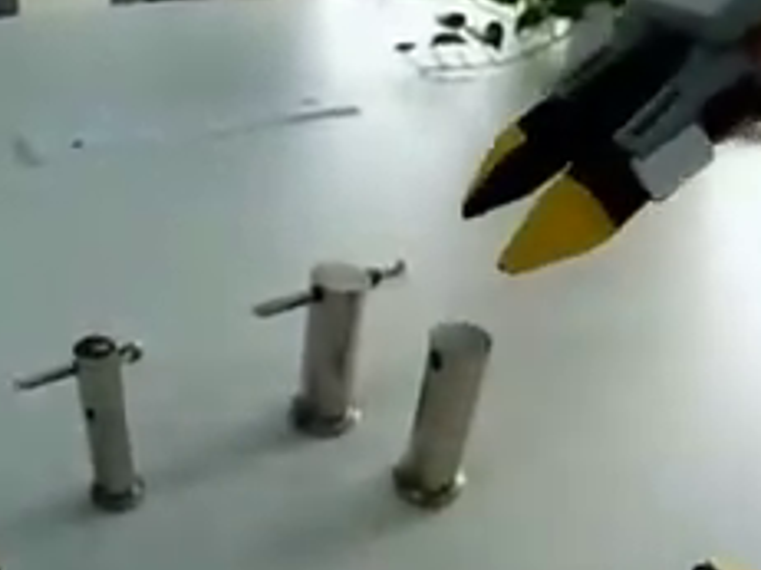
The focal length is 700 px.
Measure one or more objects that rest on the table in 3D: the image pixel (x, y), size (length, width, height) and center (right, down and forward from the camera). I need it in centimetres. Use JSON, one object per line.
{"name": "metal cylinder", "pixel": [97, 360], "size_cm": [1.7, 1.0, 6.3], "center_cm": [-8.2, 4.6, 20.0]}
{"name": "metal cylinder", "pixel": [429, 472], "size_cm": [2.2, 1.6, 6.4], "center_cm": [2.1, 4.6, 22.6]}

